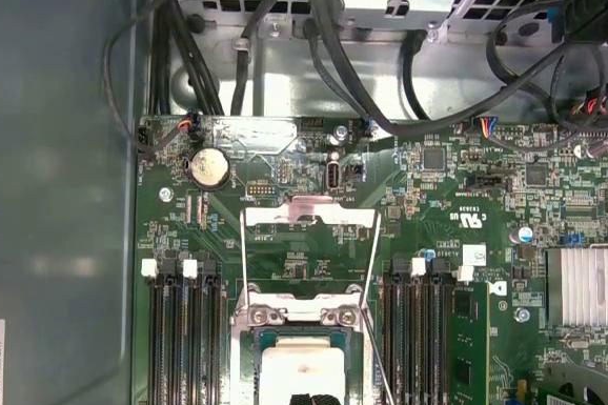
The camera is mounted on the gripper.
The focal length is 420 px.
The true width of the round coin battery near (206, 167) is 0.023 metres.
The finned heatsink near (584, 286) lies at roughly 0.219 metres from the camera.
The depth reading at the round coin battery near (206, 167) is 0.220 metres.
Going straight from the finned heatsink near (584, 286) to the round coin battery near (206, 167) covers 0.210 metres.
